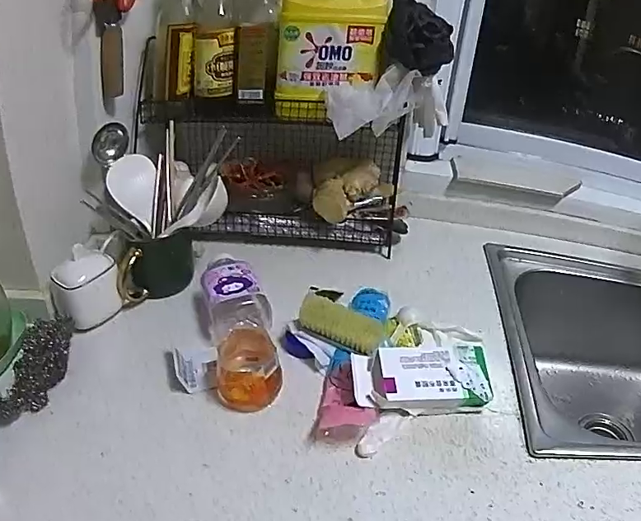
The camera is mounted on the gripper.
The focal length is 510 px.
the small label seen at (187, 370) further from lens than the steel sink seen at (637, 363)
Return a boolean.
False
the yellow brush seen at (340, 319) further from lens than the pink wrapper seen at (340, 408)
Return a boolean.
True
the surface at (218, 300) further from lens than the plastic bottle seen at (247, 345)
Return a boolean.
True
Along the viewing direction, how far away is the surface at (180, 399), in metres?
0.477 metres
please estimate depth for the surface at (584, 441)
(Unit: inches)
16.6 inches
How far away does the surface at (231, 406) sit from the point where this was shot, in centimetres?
46.0 centimetres
